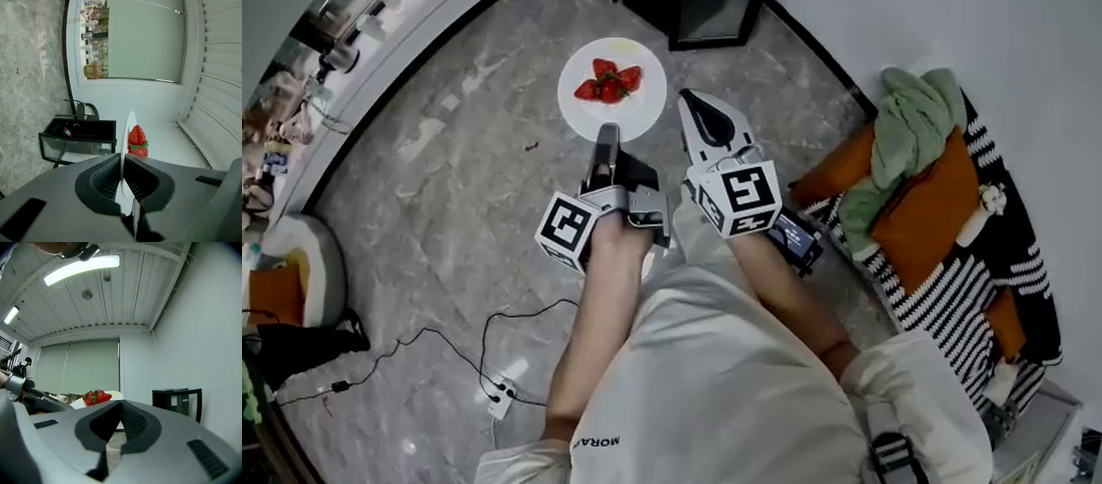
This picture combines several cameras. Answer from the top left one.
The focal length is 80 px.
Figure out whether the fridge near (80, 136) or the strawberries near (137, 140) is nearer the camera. strawberries
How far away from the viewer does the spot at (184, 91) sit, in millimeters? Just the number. 1608
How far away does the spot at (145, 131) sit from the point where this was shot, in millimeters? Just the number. 1884
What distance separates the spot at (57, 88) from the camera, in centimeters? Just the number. 118.6
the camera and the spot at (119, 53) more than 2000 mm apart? no
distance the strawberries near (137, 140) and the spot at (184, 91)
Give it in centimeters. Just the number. 222.4
